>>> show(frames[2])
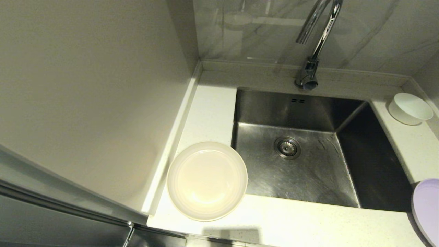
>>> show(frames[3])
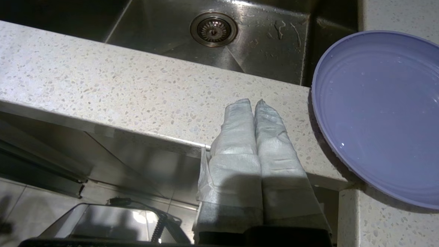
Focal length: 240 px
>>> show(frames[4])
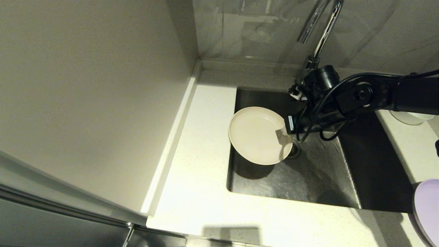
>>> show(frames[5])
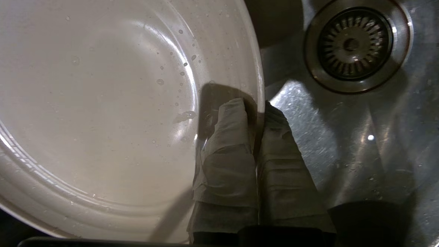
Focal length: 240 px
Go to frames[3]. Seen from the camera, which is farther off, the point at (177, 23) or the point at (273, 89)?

The point at (177, 23)

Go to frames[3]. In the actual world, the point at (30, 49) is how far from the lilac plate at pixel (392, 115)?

0.411 m

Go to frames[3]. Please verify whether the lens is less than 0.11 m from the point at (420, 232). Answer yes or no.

No

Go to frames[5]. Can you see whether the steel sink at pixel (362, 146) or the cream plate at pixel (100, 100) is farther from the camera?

The steel sink

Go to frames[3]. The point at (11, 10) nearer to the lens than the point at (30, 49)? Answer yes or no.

No

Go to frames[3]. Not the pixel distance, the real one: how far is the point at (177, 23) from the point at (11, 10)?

0.322 m

